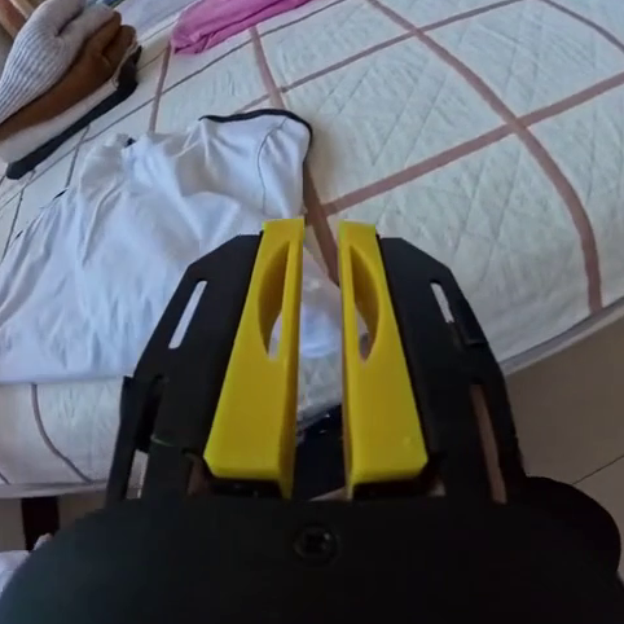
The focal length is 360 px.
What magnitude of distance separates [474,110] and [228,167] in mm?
252

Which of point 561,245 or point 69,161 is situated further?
point 69,161

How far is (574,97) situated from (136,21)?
1.347 m

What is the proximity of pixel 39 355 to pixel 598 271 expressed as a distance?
0.593 meters

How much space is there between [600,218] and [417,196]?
158 millimetres

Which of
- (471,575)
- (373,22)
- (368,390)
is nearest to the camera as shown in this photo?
(471,575)

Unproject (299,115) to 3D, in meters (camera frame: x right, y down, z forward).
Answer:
(-0.015, -0.212, 0.357)

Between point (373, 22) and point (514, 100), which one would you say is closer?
point (514, 100)

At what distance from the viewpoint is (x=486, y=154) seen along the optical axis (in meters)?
0.272

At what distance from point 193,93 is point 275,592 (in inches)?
23.89

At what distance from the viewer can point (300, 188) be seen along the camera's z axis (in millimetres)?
317

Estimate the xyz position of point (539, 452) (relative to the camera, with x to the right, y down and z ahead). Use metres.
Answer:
(0.489, 0.318, 0.672)

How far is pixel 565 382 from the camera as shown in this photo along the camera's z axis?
701 mm

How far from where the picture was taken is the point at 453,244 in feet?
0.867

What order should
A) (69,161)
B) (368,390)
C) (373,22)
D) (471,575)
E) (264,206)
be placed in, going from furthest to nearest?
(69,161) > (373,22) > (264,206) > (368,390) > (471,575)

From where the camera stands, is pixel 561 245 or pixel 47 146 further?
pixel 47 146

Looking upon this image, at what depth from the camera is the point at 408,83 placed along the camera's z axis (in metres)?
0.327

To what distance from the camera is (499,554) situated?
4.5cm

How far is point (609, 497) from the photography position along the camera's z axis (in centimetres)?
57.0

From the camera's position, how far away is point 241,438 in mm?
66

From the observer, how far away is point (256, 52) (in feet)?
1.536

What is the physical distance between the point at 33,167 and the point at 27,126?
117mm

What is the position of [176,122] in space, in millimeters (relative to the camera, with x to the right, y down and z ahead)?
(-203, -274, 466)
